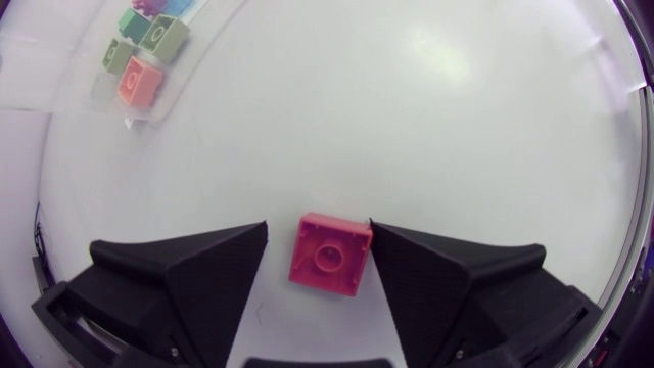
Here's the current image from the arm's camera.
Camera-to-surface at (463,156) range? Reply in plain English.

The surface at (463,156) sits about 10 cm away.

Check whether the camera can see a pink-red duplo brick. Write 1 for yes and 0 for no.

1

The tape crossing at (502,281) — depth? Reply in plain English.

This image doesn't seem to have a tape crossing in it.

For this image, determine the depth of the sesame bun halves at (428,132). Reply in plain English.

I can't tell, because I don't see any sesame bun halves.

